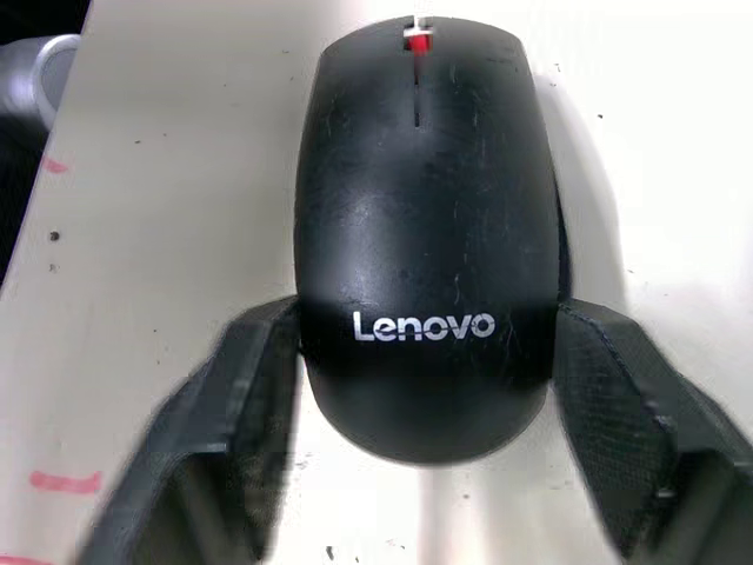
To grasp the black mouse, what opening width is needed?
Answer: approximately 5.4 cm
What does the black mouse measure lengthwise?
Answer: approximately 8.9 cm
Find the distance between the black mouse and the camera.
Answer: approximately 8.5 cm
